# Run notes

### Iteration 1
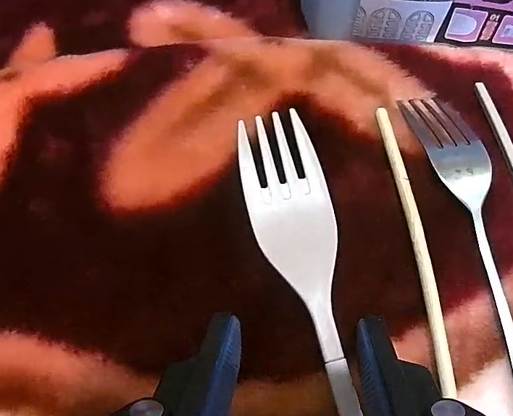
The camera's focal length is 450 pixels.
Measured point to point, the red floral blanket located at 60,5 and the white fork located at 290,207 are 168 mm apart.
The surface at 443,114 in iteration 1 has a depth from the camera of 163 mm.

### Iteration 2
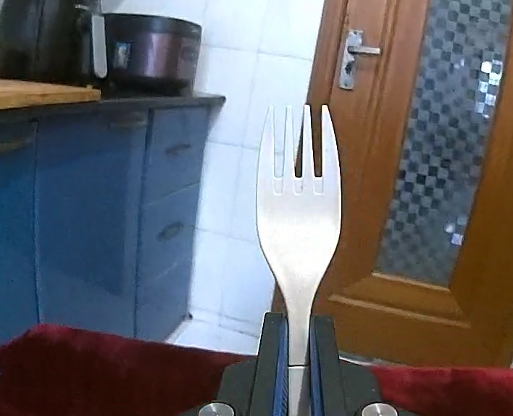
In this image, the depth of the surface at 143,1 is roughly 1338 mm.

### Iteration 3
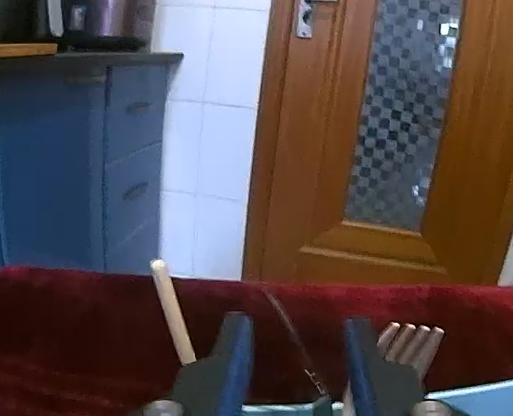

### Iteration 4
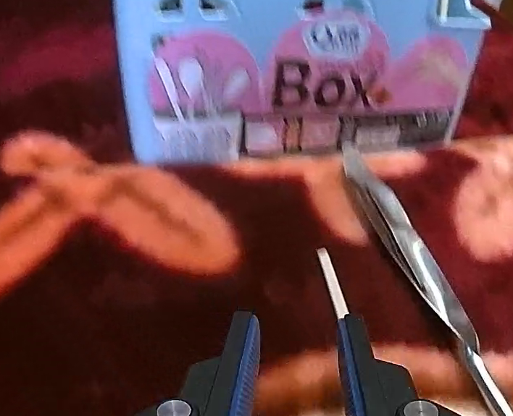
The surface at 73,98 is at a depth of 261 mm.
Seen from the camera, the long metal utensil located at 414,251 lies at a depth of 179 mm.
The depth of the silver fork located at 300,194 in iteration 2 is 139 mm.
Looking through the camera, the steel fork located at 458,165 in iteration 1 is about 144 mm away.

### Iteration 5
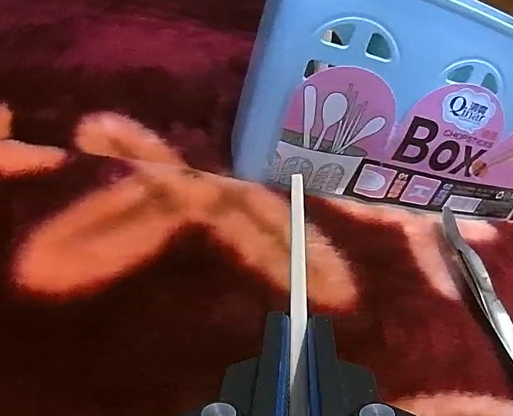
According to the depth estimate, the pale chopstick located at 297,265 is 134 mm from the camera.
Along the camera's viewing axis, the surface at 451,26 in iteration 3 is 1142 mm out.
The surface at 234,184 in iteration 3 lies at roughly 1412 mm from the camera.
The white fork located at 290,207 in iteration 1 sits 137 mm from the camera.
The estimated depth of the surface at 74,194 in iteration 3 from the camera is 911 mm.
